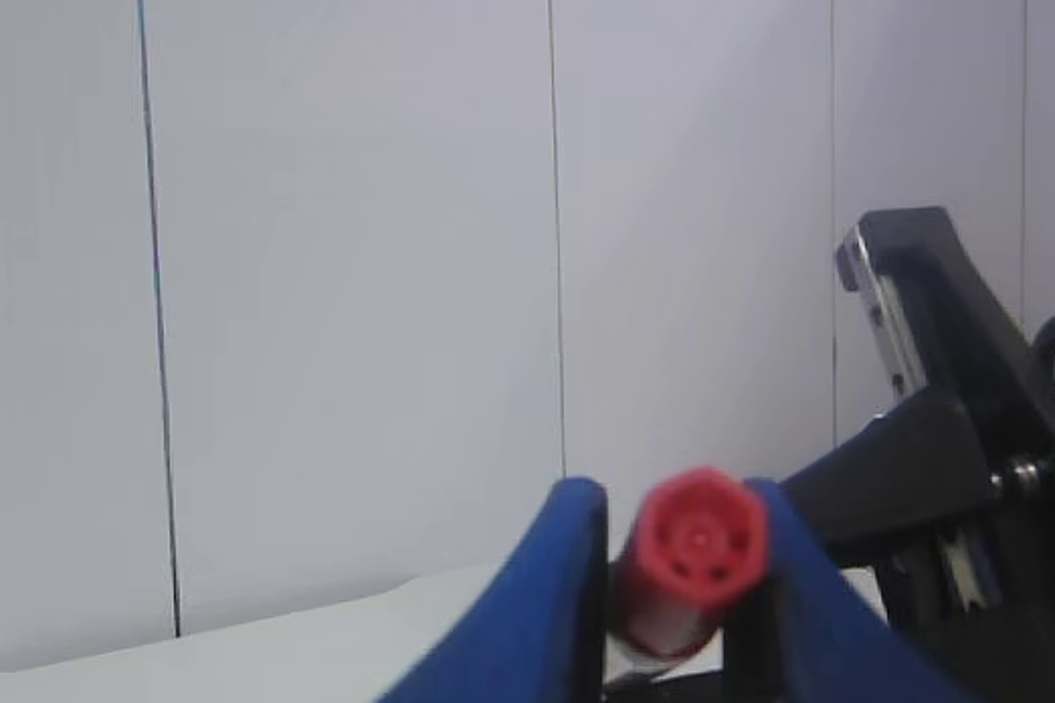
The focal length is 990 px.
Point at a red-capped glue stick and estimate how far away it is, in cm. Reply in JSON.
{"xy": [694, 554], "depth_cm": 9.1}
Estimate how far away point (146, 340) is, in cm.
89.7
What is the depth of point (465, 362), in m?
1.06
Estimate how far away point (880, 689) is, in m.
0.07
